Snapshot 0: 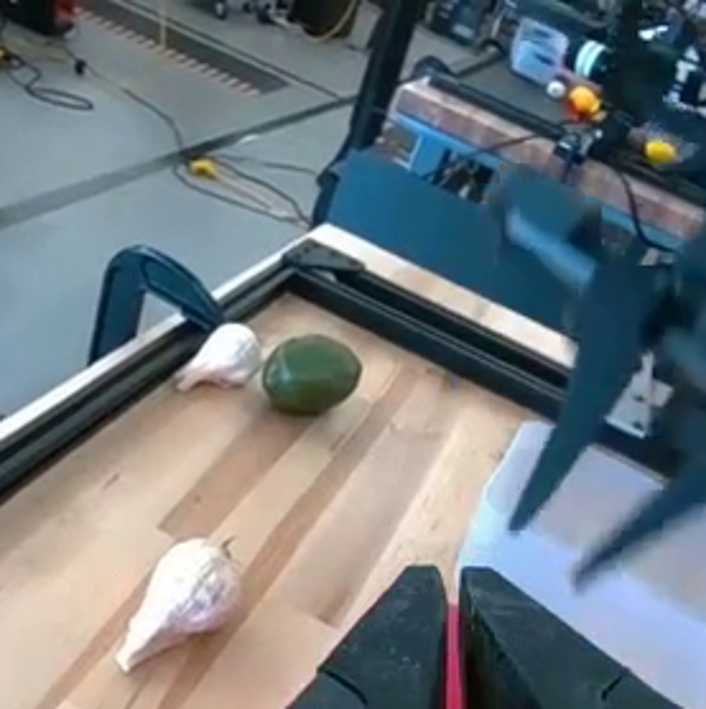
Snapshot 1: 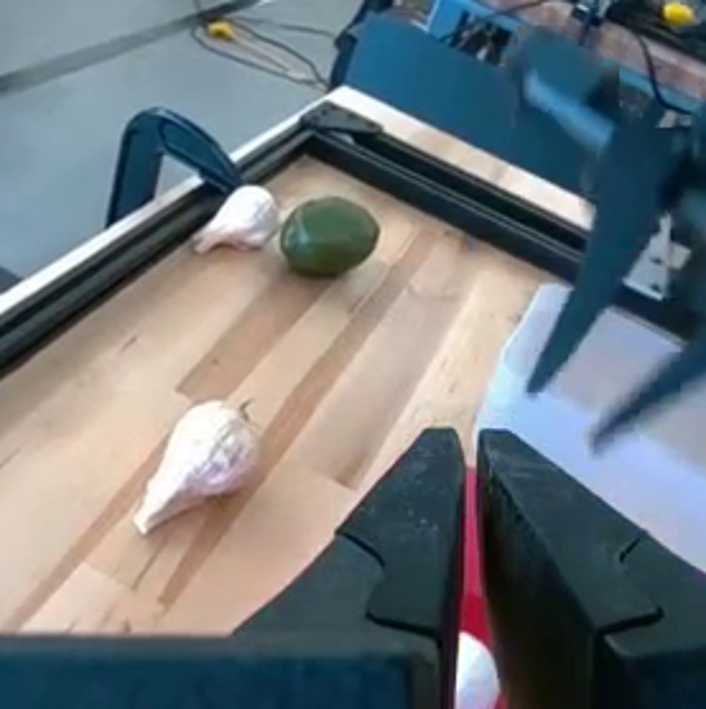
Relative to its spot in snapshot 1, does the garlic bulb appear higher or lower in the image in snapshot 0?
lower
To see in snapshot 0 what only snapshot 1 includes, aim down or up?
down
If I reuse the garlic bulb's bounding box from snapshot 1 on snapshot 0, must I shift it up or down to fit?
down
